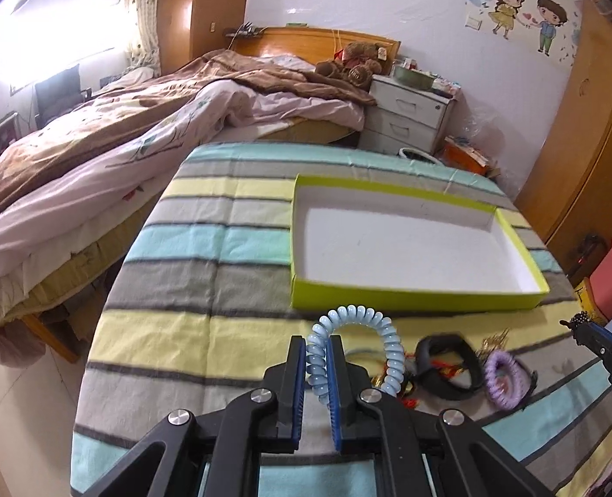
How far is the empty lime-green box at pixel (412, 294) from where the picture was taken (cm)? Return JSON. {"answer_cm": 18.7}
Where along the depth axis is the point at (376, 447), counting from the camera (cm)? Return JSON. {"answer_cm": 5.6}
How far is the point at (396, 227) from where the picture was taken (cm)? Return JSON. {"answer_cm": 28.5}
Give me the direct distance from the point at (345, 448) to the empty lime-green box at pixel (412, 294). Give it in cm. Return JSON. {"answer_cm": 14.9}
